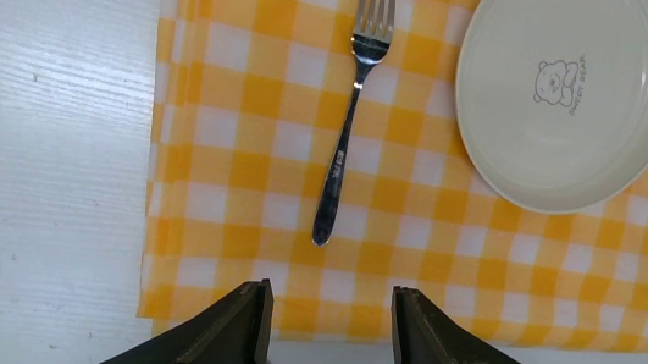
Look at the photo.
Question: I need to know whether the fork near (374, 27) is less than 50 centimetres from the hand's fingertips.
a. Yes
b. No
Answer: a

